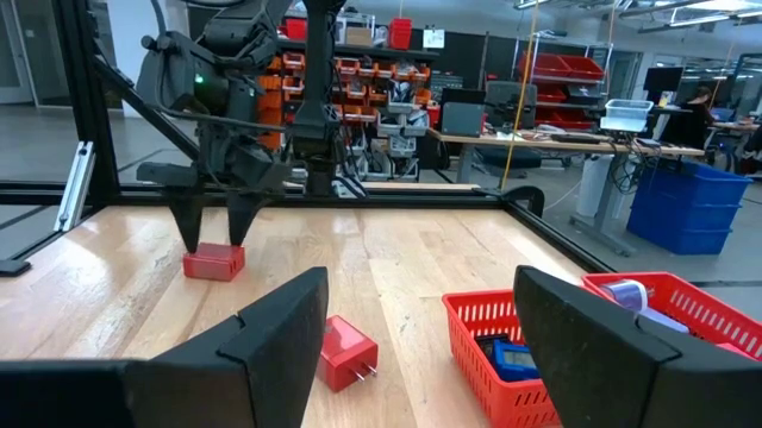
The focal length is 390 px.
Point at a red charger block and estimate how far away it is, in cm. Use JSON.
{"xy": [348, 362], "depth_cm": 30.6}
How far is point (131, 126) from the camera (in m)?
4.500
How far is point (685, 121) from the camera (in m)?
3.808
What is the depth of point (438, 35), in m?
3.584
